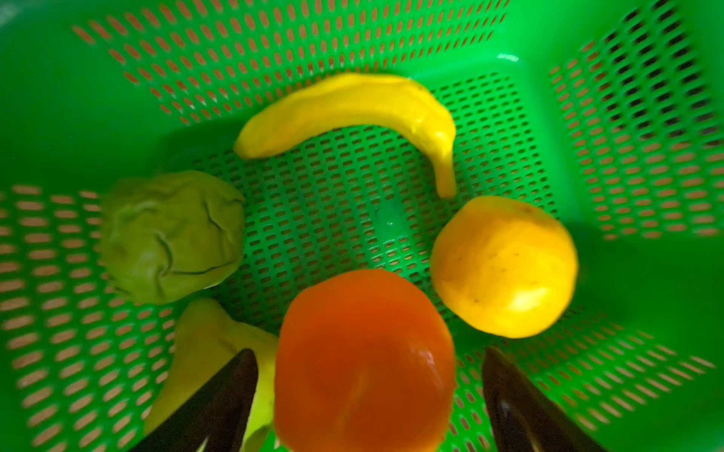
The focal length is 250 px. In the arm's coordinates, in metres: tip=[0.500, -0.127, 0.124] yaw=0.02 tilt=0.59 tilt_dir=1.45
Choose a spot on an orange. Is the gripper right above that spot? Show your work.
Orange: pixel (363, 359)
Where the gripper would land: (365, 363)
Offset right in the picture ~ -0.001 m
Offset up in the picture ~ 0.006 m
Picture right, in the arm's axes = (cos(yaw), sin(yaw)) = (cos(0.02), sin(0.02)) = (1.000, 0.020)
Picture up, in the arm's axes = (-sin(yaw), cos(yaw)) = (-0.020, 1.000)
Move = offset right * picture right + offset up * picture up = -0.001 * (1.000, 0.020) + 0.006 * (-0.020, 1.000) = (-0.001, 0.006) m
Goal = tip + move = (0.500, -0.127) + (-0.001, 0.006) = (0.499, -0.121) m
Length of the move = sqrt((-0.001)**2 + 0.006**2) = 0.006 m
Lined up (within 0.02 m)? 0.006 < 0.02, so yes
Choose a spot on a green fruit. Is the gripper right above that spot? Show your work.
Green fruit: pixel (172, 234)
Where the gripper would land: (365, 363)
Offset right in the picture ~ -0.089 m
Offset up in the picture ~ 0.047 m
Picture right, in the arm's axes = (cos(yaw), sin(yaw)) = (cos(0.02), sin(0.02)) = (1.000, 0.020)
Picture up, in the arm's axes = (-sin(yaw), cos(yaw)) = (-0.020, 1.000)
Move = offset right * picture right + offset up * picture up = -0.089 * (1.000, 0.020) + 0.047 * (-0.020, 1.000) = (-0.090, 0.045) m
Goal = tip + move = (0.500, -0.127) + (-0.090, 0.045) = (0.410, -0.082) m
Length of the move = sqrt((-0.090)**2 + 0.045**2) = 0.101 m
Lined up (within 0.02 m)? 0.101 >= 0.02, so no
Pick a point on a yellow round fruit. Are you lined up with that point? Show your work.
Yellow round fruit: pixel (506, 266)
Where the gripper would land: (365, 363)
Offset right in the picture ~ 0.076 m
Offset up in the picture ~ 0.031 m
Picture right, in the arm's axes = (cos(yaw), sin(yaw)) = (cos(0.02), sin(0.02)) = (1.000, 0.020)
Picture up, in the arm's axes = (-sin(yaw), cos(yaw)) = (-0.020, 1.000)
Move = offset right * picture right + offset up * picture up = 0.076 * (1.000, 0.020) + 0.031 * (-0.020, 1.000) = (0.075, 0.033) m
Goal = tip + move = (0.500, -0.127) + (0.075, 0.033) = (0.575, -0.094) m
Length of the move = sqrt(0.075**2 + 0.033**2) = 0.082 m
Lined up (within 0.02 m)? 0.082 >= 0.02, so no
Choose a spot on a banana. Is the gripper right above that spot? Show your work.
Banana: pixel (352, 105)
Where the gripper would land: (365, 363)
Offset right in the picture ~ -0.002 m
Offset up in the picture ~ 0.129 m
Picture right, in the arm's axes = (cos(yaw), sin(yaw)) = (cos(0.02), sin(0.02)) = (1.000, 0.020)
Picture up, in the arm's axes = (-sin(yaw), cos(yaw)) = (-0.020, 1.000)
Move = offset right * picture right + offset up * picture up = -0.002 * (1.000, 0.020) + 0.129 * (-0.020, 1.000) = (-0.005, 0.129) m
Goal = tip + move = (0.500, -0.127) + (-0.005, 0.129) = (0.495, 0.002) m
Length of the move = sqrt((-0.005)**2 + 0.129**2) = 0.129 m
Lined up (within 0.02 m)? 0.129 >= 0.02, so no
